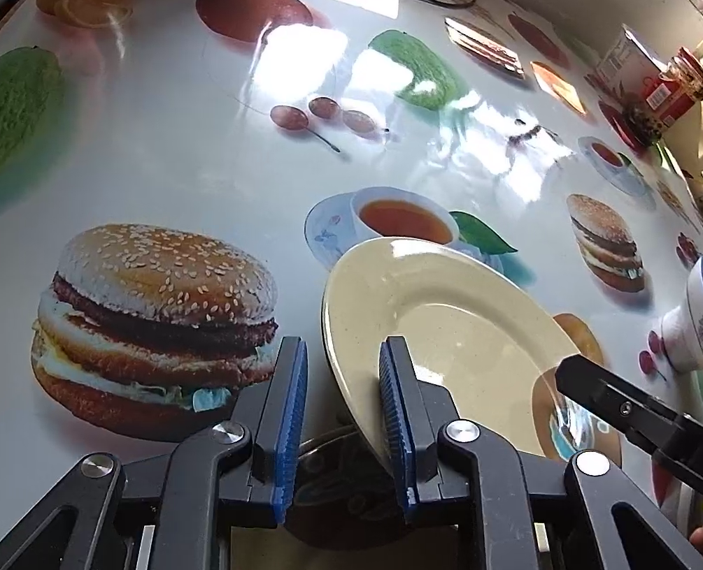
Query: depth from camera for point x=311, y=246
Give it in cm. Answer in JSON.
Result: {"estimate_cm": 18.6}
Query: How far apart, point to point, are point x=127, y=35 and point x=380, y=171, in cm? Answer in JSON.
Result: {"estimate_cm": 16.8}
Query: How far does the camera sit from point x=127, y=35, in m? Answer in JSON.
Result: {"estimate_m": 0.191}
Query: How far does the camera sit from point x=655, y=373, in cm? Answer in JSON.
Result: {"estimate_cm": 25.3}
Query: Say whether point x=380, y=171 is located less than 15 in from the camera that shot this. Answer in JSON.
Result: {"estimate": true}
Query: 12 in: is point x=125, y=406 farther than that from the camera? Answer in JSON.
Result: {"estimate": false}
